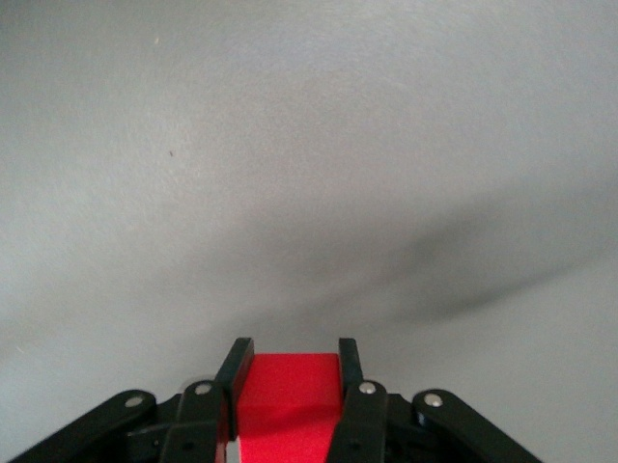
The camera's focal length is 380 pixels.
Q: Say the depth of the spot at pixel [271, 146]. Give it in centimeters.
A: 21.4
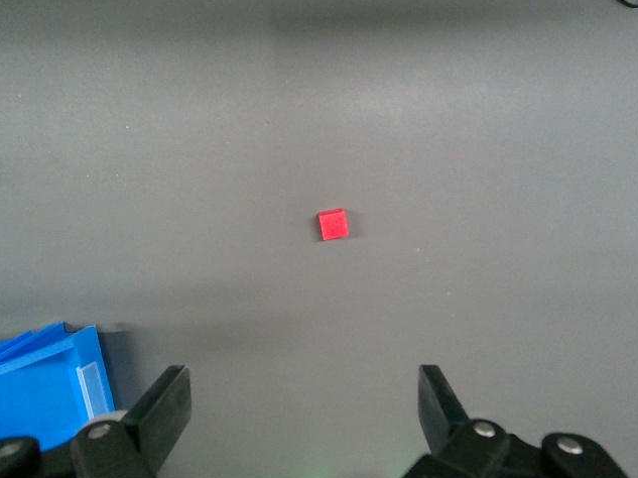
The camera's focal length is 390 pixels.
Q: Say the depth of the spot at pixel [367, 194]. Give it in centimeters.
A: 57.6
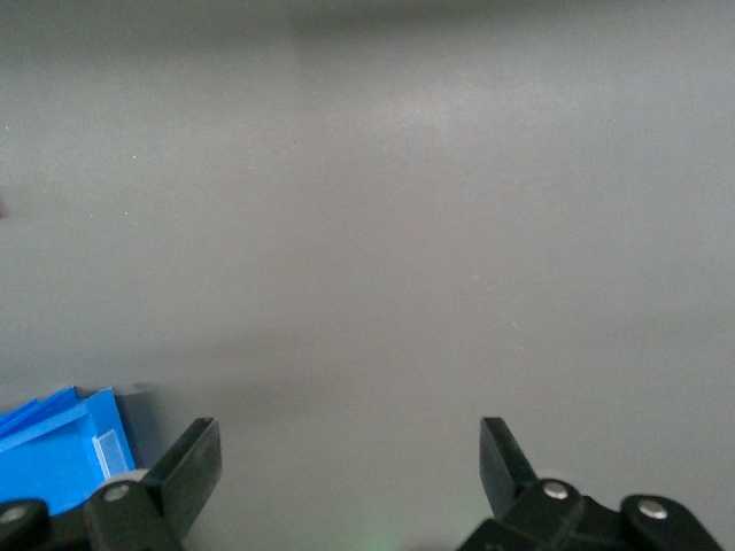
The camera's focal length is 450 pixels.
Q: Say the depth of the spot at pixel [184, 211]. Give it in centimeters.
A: 55.8
